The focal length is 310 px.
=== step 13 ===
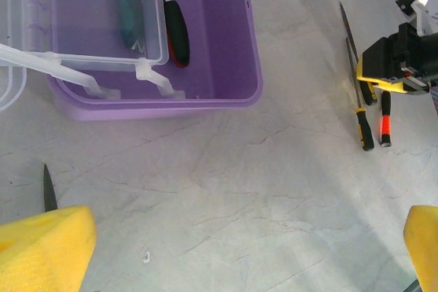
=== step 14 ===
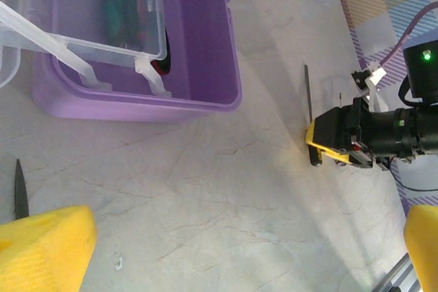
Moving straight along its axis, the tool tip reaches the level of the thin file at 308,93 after 39.2 cm.
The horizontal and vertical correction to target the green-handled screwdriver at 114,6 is 11.9 cm left and 3.2 cm up.
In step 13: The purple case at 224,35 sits 23.3 cm from the gripper's fingertips.
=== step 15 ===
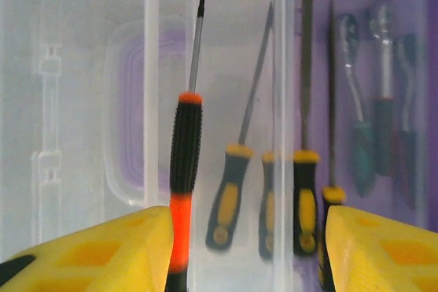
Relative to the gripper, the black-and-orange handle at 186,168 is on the left.
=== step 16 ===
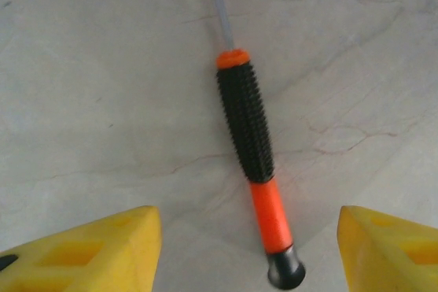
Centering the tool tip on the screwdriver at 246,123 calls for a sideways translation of 0.1 cm left.
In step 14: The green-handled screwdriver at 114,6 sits 27.3 cm from the camera.
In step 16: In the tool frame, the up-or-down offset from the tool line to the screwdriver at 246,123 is 2.2 cm up.
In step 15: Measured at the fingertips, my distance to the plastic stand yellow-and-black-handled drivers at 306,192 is 9.0 cm.
